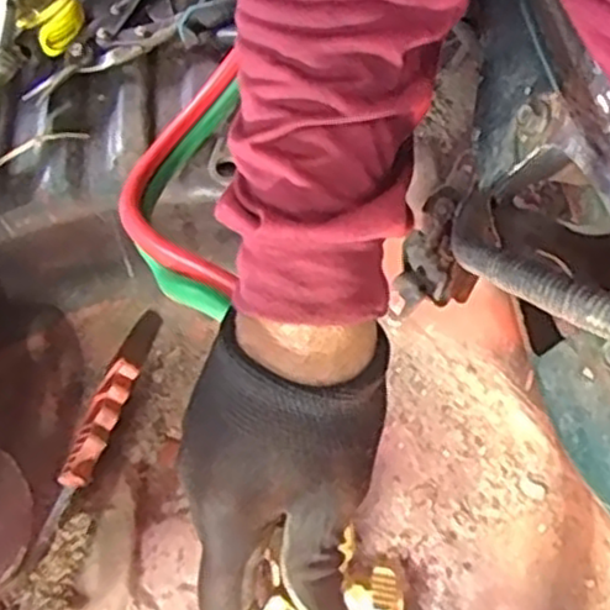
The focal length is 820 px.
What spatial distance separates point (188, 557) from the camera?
0.611m

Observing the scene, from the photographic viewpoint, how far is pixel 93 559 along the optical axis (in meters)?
0.607

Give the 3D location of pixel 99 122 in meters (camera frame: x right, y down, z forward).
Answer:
(-0.163, -0.144, 0.633)

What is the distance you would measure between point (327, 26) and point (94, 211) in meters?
0.326

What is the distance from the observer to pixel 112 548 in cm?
61.2

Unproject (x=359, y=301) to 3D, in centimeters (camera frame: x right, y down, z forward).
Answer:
(2.3, -0.3, 35.2)

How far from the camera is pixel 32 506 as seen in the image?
0.635 m

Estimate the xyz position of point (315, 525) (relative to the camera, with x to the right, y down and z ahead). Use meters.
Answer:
(0.004, 0.089, 0.375)

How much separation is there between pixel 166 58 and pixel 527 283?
0.453 metres

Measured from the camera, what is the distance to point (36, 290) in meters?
0.671

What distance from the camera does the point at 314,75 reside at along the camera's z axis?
0.339m

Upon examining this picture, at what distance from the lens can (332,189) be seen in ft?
1.120

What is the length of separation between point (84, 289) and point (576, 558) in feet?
1.363

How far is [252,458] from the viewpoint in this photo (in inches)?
13.75

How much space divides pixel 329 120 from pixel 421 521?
383 mm

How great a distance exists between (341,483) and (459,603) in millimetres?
295

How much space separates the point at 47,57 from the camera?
2.118 feet
